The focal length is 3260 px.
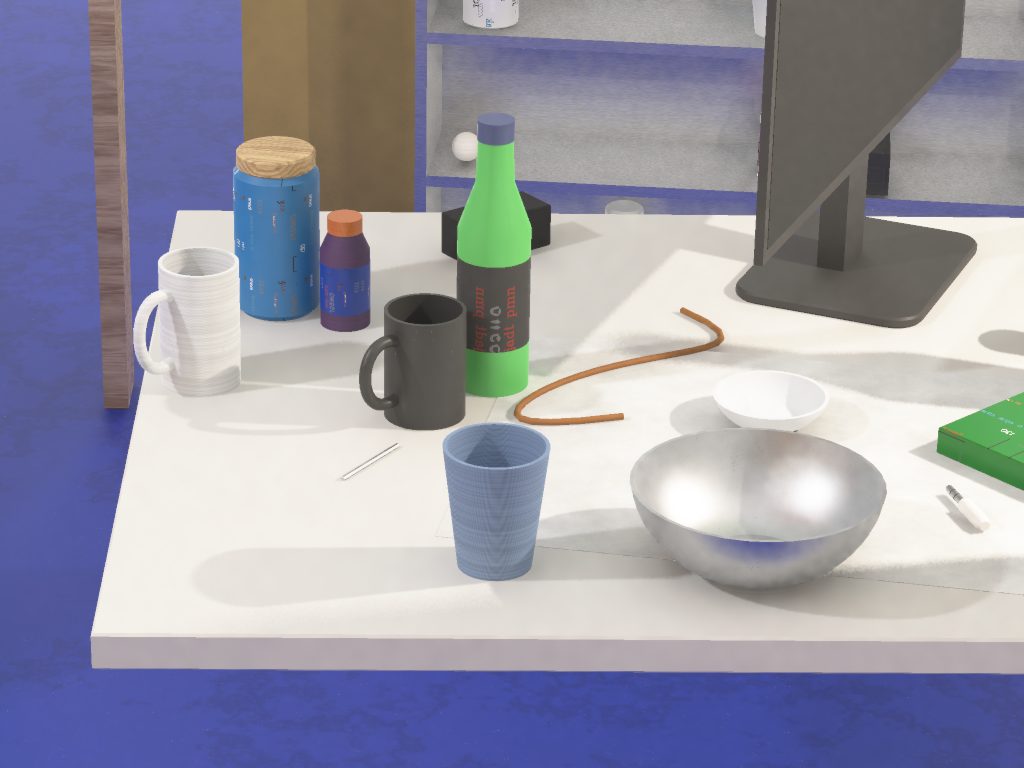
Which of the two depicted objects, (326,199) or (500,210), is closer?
(500,210)

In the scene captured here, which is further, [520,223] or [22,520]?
[22,520]

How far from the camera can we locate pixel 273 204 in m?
2.754

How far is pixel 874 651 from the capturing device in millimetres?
2317

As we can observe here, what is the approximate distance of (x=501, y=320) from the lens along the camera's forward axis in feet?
8.669

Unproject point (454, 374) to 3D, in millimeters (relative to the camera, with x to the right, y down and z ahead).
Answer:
(-46, -8, 2603)

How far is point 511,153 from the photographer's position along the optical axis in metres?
2.605

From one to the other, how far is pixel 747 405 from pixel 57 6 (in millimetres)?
3305

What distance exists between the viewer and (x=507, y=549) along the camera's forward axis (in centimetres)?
236.9

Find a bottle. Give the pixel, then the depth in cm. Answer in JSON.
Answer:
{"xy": [345, 273], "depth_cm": 276.4}

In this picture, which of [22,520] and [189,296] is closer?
[189,296]

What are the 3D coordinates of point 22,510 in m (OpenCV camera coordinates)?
(-0.595, 0.154, 3.961)

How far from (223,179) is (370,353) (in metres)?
2.450

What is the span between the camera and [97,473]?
4.056m

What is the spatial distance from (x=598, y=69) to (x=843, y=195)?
5.459 ft

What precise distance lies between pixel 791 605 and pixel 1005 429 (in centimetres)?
31.6

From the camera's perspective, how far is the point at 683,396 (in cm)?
267.8

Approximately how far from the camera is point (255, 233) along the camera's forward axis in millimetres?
2769
